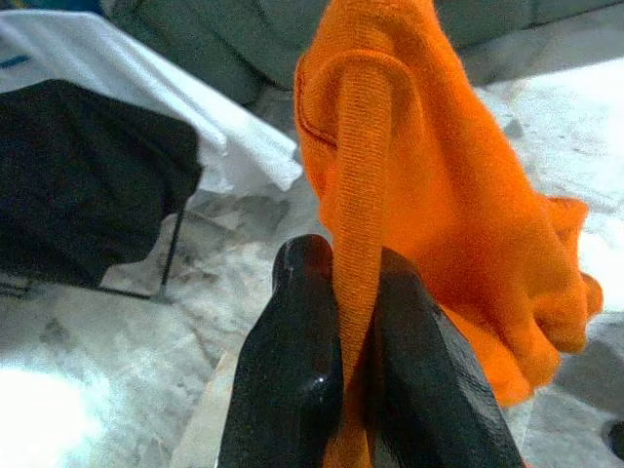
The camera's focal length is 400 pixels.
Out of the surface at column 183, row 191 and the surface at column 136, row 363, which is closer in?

The surface at column 183, row 191.

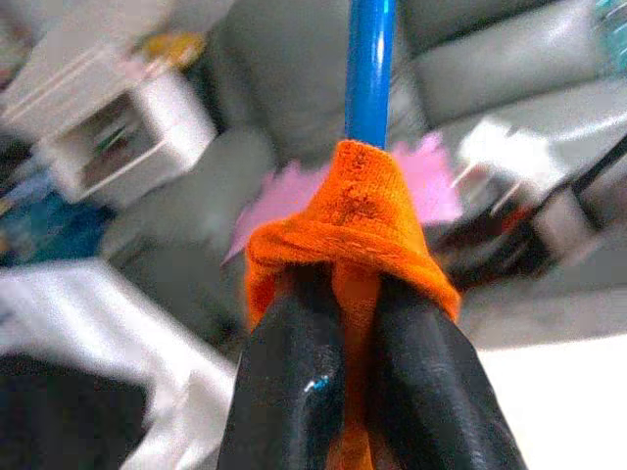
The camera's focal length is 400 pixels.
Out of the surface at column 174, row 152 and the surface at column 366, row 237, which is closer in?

The surface at column 366, row 237.

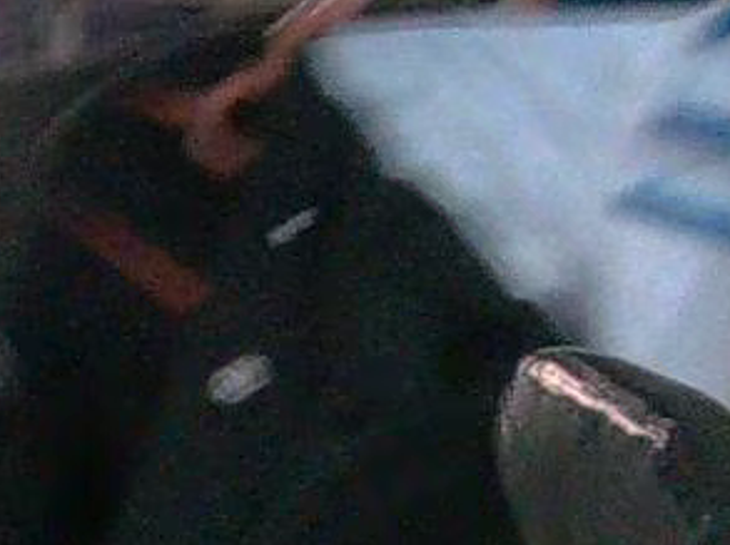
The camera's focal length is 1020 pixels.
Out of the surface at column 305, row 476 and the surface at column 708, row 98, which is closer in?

The surface at column 305, row 476.

